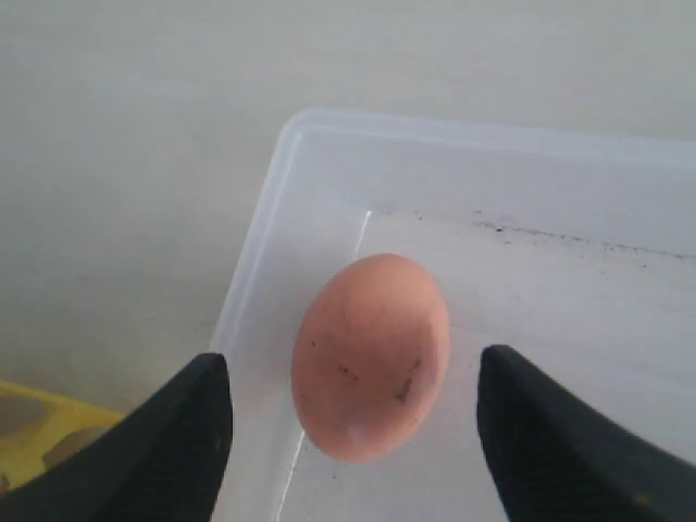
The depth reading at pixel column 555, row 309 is 169 millimeters.
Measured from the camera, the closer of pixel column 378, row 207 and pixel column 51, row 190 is pixel column 378, row 207.
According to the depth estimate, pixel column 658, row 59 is 180 millimeters from the camera.
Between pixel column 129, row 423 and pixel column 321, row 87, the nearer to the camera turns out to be pixel column 129, row 423.
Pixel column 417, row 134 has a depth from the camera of 137 millimeters.
